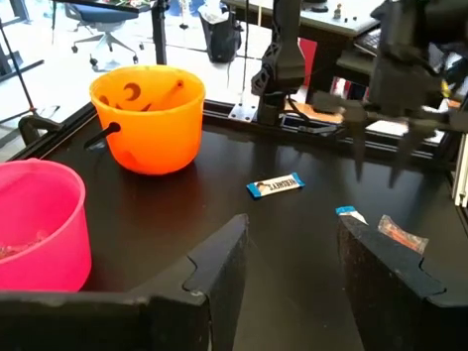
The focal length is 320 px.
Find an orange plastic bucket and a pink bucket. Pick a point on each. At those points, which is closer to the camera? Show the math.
Orange plastic bucket: pixel (147, 97), depth ≈ 58.2 cm
Pink bucket: pixel (13, 205), depth ≈ 37.7 cm
Compare the depths: 37.7 < 58.2
Closer: pink bucket
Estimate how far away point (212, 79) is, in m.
2.849
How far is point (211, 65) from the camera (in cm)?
307.7
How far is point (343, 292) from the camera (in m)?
0.402
